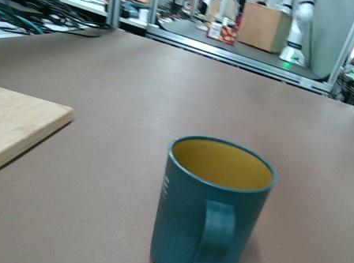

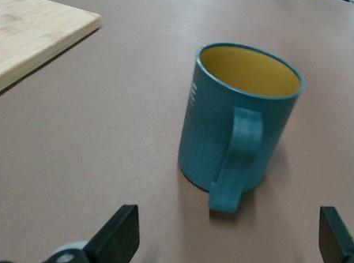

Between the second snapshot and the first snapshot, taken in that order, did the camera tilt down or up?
up
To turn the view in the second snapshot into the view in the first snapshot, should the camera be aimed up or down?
up
